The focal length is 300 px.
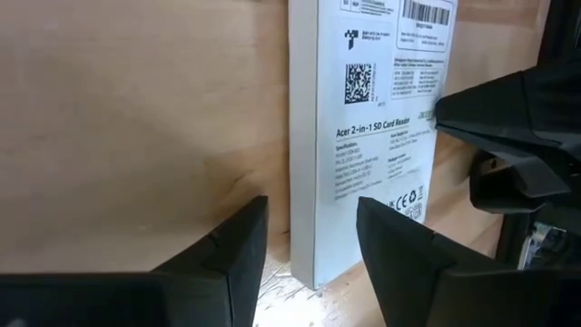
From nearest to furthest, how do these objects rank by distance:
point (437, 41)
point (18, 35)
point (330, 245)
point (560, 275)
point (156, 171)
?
point (560, 275) → point (18, 35) → point (156, 171) → point (330, 245) → point (437, 41)

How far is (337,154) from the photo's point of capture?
0.347 ft

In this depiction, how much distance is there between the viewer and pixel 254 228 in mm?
81

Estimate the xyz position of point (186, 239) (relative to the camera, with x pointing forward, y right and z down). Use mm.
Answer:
(90, -31, 23)

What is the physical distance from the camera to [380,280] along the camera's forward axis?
0.087 meters

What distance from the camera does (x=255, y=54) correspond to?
0.092 metres

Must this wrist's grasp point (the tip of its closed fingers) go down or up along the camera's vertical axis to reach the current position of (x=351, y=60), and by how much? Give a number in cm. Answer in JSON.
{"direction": "up", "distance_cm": 5.3}

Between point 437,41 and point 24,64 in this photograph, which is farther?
point 437,41

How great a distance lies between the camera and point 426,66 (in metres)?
0.139

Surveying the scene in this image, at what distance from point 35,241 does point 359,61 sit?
106mm

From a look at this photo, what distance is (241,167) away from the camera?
0.316 ft

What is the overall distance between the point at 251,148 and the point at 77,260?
56 mm

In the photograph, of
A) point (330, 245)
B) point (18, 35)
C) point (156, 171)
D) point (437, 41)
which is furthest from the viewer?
point (437, 41)

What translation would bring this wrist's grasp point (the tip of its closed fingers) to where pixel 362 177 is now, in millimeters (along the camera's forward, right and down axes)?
(10, 19, -12)

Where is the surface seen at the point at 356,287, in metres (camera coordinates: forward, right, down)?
(0.157, 0.036, 0.066)

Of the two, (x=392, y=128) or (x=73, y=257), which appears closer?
(x=73, y=257)

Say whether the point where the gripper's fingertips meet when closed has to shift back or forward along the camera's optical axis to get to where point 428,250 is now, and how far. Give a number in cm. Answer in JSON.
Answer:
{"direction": "back", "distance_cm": 4.2}

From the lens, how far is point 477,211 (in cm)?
26.1

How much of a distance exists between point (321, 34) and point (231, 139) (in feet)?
0.138

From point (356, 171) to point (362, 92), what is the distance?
30 mm

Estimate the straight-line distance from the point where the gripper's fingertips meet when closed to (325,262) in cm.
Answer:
2.2

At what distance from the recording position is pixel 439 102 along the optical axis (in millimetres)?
157

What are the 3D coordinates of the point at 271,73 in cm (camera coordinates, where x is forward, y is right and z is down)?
(9.6, -0.6, -2.9)

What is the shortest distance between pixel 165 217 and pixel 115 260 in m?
0.017

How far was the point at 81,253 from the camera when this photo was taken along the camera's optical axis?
76mm

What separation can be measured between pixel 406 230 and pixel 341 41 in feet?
0.201

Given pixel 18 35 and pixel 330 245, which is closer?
pixel 18 35
